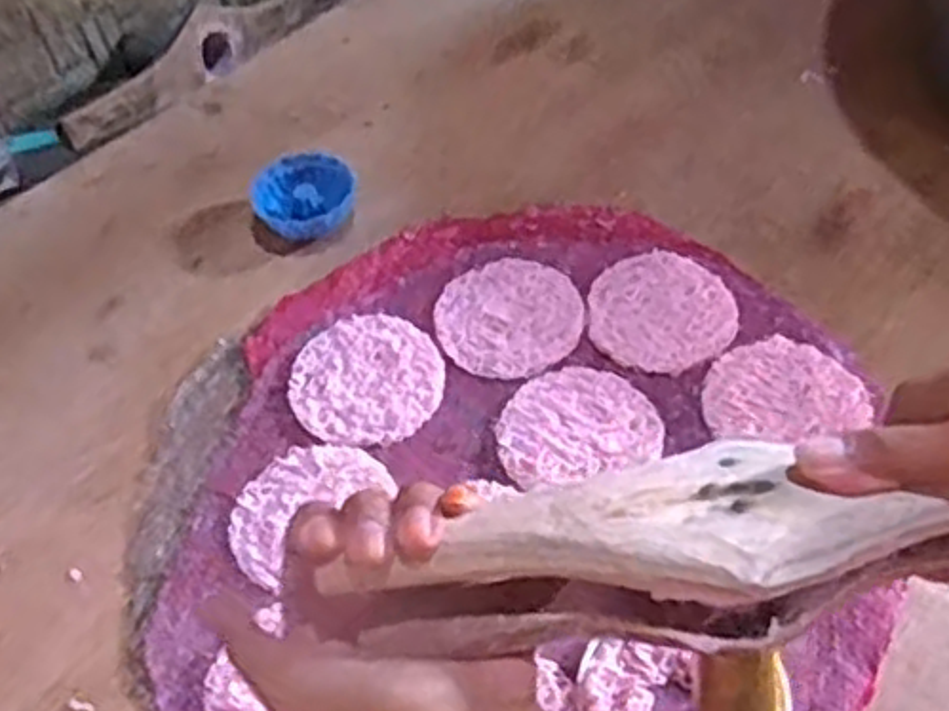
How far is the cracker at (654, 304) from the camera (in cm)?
60.2
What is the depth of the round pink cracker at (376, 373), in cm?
58.2
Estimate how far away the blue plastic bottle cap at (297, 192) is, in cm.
67.2
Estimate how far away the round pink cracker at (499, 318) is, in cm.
60.4
